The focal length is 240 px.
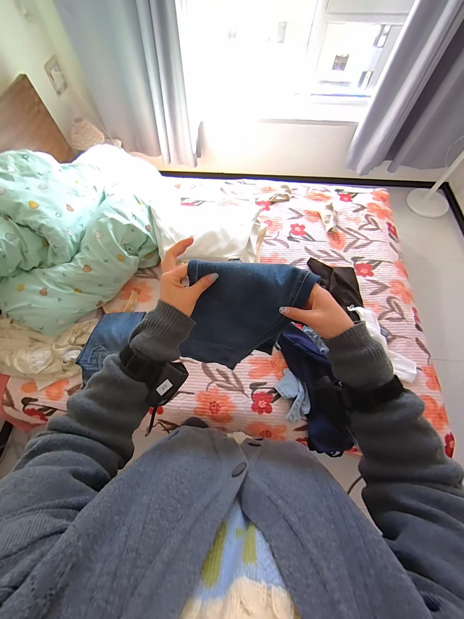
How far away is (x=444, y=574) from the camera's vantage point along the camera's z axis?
0.192m

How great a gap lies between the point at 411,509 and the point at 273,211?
1.482 metres

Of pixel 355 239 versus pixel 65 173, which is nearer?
pixel 65 173

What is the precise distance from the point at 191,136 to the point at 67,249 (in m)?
1.325

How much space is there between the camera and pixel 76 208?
1108 mm

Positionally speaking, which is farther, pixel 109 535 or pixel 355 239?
pixel 355 239

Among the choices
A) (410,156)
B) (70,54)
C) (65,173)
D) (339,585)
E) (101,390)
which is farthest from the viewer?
(410,156)

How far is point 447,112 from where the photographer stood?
1667 millimetres

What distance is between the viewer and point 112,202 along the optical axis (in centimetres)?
109.0

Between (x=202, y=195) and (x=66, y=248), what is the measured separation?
0.901 meters

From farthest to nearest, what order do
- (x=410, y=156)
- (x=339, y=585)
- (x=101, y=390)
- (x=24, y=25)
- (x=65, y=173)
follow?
(x=410, y=156), (x=24, y=25), (x=65, y=173), (x=101, y=390), (x=339, y=585)

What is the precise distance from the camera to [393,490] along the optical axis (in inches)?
11.15

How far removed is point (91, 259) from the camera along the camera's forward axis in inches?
40.45

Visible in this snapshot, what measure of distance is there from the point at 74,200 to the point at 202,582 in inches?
53.60

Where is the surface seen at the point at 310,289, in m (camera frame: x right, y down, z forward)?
(0.118, -0.028, 0.372)

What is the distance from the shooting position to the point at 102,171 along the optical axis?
1.365m

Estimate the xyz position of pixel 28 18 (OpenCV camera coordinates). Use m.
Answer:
(-1.125, -1.593, 1.379)

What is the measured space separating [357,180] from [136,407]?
94.08 inches

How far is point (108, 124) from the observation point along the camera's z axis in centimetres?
183.4

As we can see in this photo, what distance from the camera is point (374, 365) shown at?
1.053 ft

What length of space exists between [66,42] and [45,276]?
164.3 centimetres

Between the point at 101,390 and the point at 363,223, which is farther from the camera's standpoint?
the point at 363,223

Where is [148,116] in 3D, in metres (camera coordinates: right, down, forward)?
(-0.615, -1.398, 1.820)
